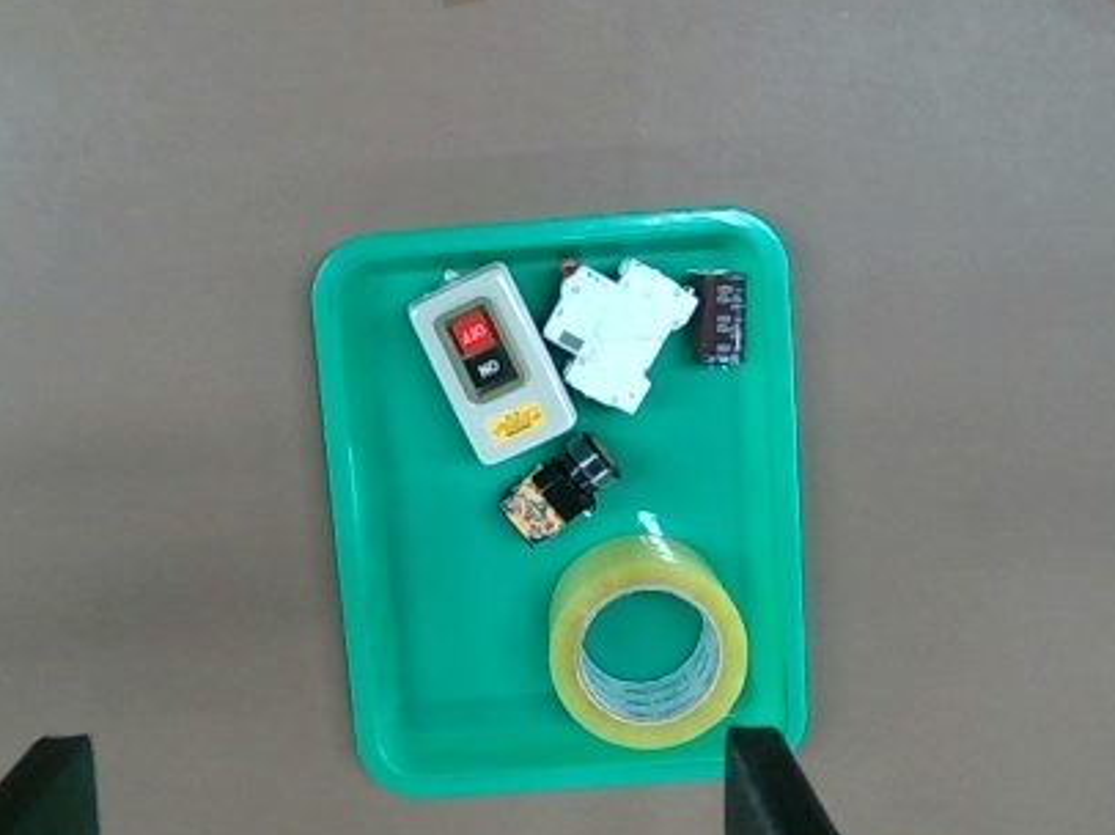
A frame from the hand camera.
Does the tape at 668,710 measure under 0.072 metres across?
No

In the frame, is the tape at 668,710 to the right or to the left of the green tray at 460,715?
Right

